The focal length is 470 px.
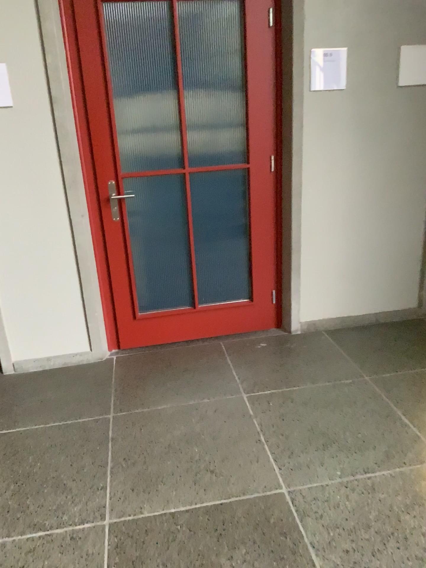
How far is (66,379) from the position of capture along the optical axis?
2.73m

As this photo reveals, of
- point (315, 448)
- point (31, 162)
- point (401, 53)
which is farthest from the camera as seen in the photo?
point (401, 53)

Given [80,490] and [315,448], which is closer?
[80,490]

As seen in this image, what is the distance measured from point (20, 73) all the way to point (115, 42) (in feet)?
3.72

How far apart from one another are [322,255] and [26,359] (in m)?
1.95

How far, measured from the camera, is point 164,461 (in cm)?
204

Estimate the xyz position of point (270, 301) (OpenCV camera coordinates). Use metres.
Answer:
(0.39, 0.16, 3.14)

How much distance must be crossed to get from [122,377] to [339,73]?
7.04 feet

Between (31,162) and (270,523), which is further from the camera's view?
(31,162)

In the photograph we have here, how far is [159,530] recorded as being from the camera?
1703mm

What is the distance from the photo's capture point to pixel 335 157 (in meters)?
2.86

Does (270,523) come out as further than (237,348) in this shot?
No

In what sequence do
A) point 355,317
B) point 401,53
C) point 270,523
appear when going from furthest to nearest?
point 355,317
point 401,53
point 270,523

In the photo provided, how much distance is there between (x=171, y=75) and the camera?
2658 millimetres

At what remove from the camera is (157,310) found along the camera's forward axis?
3018 millimetres

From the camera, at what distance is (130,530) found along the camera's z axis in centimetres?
171

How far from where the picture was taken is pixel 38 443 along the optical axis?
2.19 meters

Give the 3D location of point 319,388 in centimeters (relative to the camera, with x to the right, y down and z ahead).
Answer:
(57, 59, 252)

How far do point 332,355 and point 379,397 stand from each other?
49 cm

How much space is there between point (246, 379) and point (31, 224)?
58.4 inches

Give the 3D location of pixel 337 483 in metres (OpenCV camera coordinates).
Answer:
(0.49, 0.81, 1.86)

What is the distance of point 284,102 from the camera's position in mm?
2674

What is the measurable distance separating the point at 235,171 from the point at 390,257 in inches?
47.3
